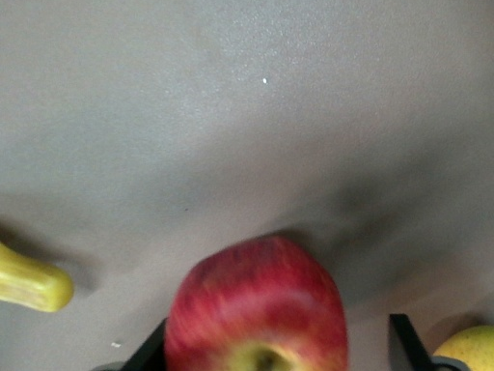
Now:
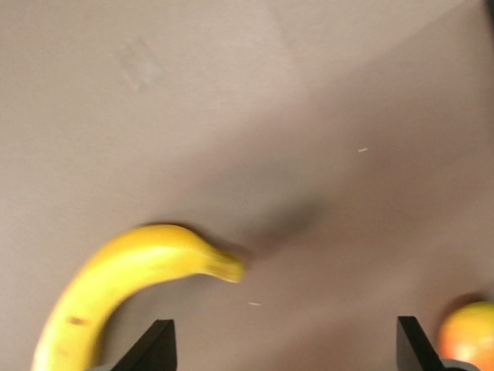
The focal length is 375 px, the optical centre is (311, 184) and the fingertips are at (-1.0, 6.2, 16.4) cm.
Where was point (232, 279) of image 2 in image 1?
[44, 306]
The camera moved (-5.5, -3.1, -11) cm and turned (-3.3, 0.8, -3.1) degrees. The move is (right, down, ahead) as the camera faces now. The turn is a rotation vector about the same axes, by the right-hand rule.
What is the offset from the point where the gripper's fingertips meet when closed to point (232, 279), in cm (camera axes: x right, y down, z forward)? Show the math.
In image 1: (44, 306)
Lens distortion: small
Without the rotation = (44, 306) rotated by (3.3, -0.8, 3.1) degrees = (35, 269)
Parallax in x = 35 - 232 = -197 px
Pixels from centre = 35 - 311 = -276 px
Depth = (focal length * move right - pixels from centre * move ahead) / parallax = (375 * (-5.5) - (-276) * (-11)) / (-197) = (-2062.5 - 3036) / (-197) = -5098.5 / (-197) = 25.9 cm
Right of the camera = (x - centre x) * depth / focal length = (232 - 311) * 25.9 / 375 = -5.5 cm
Down from the camera = (y - centre y) * depth / focal length = (279 - 184) * 25.9 / 375 = 6.6 cm
From the fingertips = (right, down, depth) - fingertips = (-5.5, 6.6, 25.9) - (-1.0, 6.2, 16.4) = (-4.5, 0.4, 9.5) cm
Is that point where the fingertips would close? no
